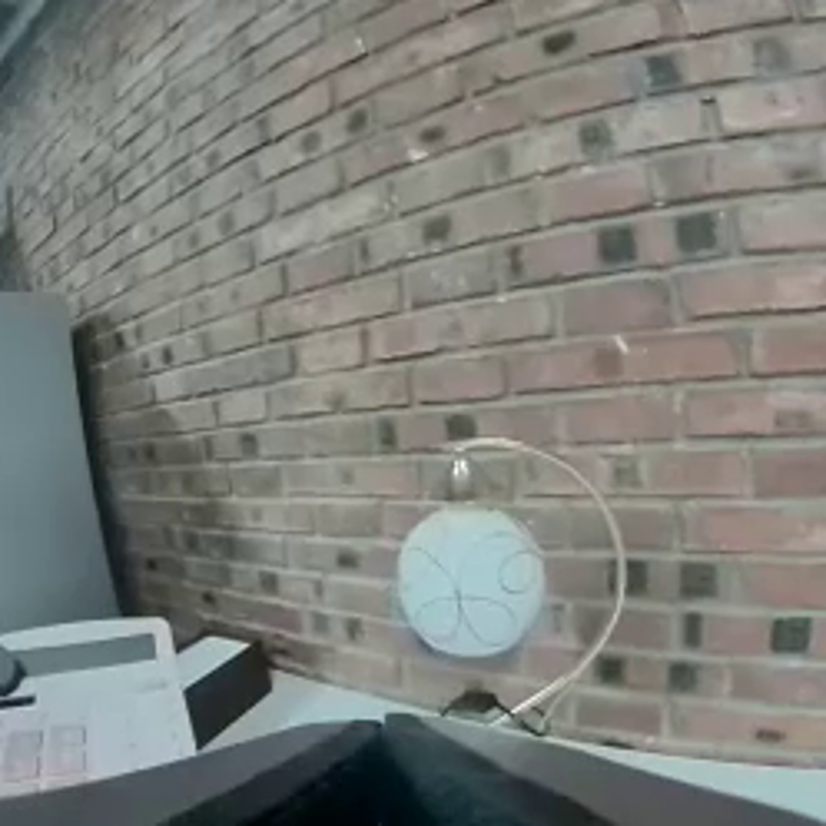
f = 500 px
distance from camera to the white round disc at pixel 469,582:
38.5 cm
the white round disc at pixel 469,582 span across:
12.1 cm
